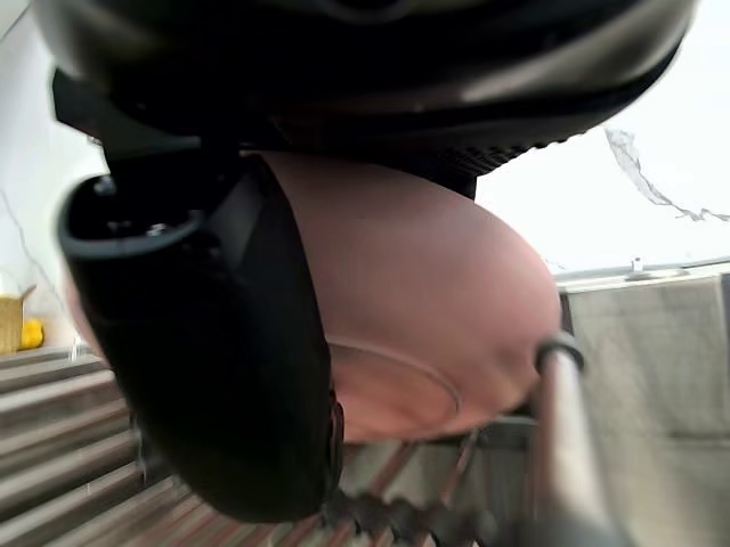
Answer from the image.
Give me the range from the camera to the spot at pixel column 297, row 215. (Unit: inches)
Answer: 2.7 inches
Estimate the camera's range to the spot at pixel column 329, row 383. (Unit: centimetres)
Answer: 8.3 centimetres
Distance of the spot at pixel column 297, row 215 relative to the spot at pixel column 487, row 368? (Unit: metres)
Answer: 0.066 metres
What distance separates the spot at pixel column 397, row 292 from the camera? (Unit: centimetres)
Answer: 8.0 centimetres
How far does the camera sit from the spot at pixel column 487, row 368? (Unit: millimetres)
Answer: 96 millimetres
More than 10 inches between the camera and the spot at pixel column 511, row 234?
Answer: no
